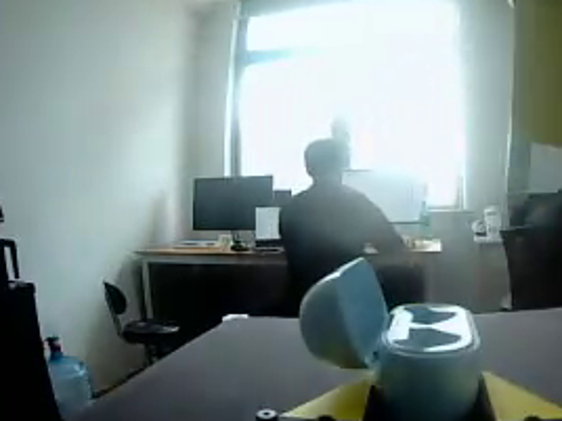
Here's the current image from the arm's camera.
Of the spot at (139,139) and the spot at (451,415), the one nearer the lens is the spot at (451,415).
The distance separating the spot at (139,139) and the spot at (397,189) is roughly 1.59 m.
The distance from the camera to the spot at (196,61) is 3.14 m.
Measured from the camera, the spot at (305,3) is 2.92 m away.
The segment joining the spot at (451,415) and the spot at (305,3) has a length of 3.21 m.
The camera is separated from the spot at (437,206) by 2.57 m.
